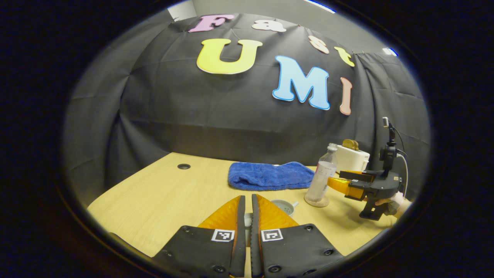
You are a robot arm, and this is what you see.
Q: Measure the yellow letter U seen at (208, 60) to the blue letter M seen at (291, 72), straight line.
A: roughly 456 mm
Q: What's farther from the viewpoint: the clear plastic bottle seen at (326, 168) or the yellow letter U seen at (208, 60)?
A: the yellow letter U
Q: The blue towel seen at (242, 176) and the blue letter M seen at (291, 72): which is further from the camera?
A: the blue letter M
